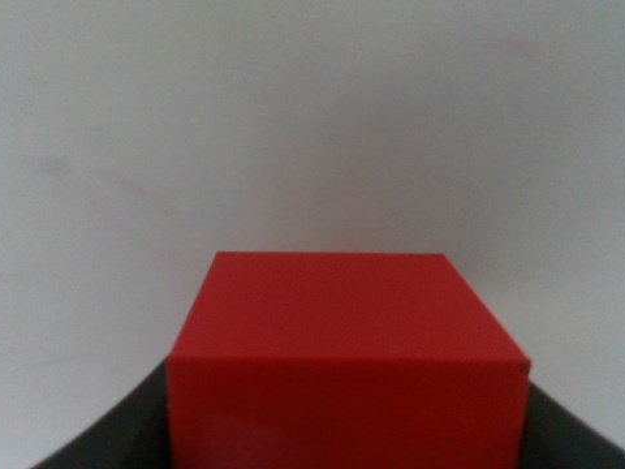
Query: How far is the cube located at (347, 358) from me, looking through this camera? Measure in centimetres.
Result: Depth: 9.2 cm.
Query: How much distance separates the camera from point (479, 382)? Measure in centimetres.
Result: Close to 9.4 cm.
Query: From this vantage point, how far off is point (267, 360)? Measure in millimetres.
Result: The camera is 91 mm from point (267, 360).
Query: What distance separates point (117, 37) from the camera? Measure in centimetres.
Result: That's 16.6 cm.
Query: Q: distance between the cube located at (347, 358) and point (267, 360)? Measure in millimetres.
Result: 12 mm
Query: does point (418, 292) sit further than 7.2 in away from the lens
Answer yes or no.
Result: no
